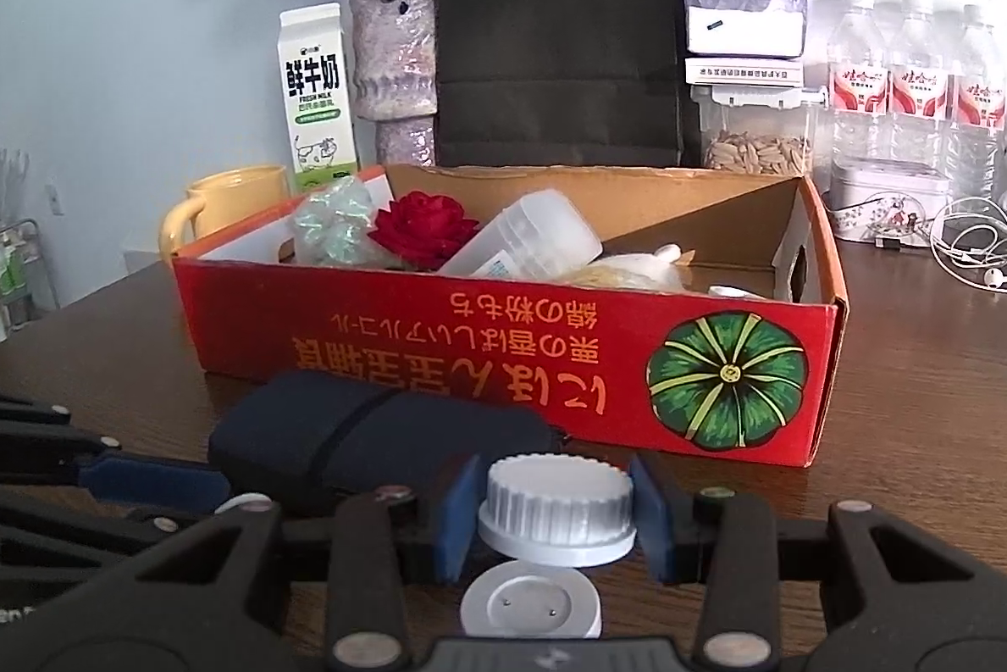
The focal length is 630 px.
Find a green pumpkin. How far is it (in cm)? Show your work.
Pixel: (725, 380)
Edge pixels: (649, 389), (807, 372)
Span in the image = √((807 − 649)² + (389 − 372)²) = 159 px
Actual span ≈ 5.9 cm
Distance from the camera = focal length × actual span / span in the image = 630 × 5.9 / 159 = 23.4 cm
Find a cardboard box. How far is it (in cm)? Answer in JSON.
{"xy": [669, 372], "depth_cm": 23.0}
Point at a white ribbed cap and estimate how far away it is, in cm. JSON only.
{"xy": [551, 510], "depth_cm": 12.3}
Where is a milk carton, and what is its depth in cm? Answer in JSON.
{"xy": [311, 31], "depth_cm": 60.0}
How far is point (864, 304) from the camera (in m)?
0.375
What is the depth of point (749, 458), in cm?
23.6
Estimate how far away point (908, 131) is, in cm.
51.8
